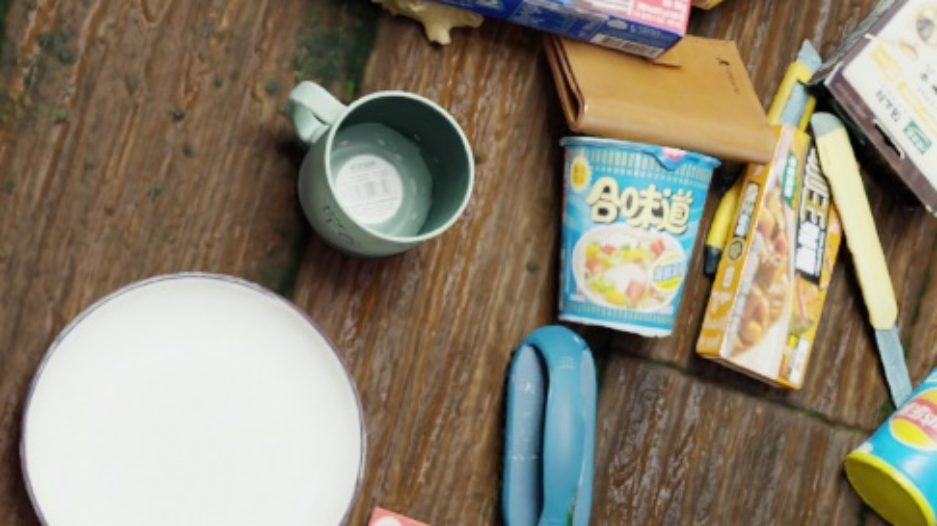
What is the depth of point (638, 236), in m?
1.018
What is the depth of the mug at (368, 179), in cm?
100.8
